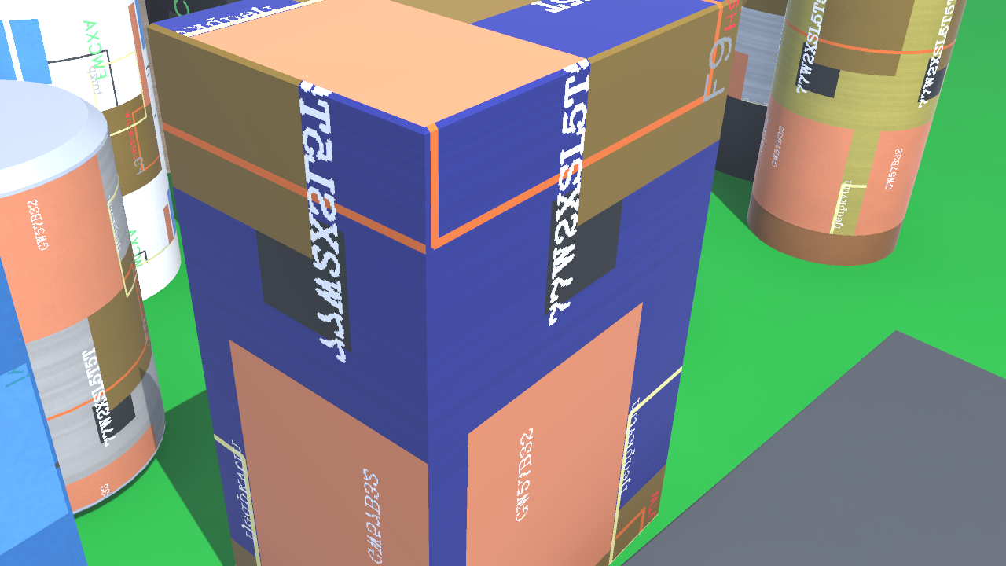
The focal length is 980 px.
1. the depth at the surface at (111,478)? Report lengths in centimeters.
28.5 cm
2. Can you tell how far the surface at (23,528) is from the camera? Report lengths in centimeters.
10.9 cm
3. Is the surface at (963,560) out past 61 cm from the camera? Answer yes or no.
no
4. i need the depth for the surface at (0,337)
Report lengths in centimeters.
9.9 cm
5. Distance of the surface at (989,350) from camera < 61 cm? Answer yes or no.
yes
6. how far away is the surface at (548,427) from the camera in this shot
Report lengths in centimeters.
21.2 cm
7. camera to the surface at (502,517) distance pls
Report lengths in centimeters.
21.1 cm
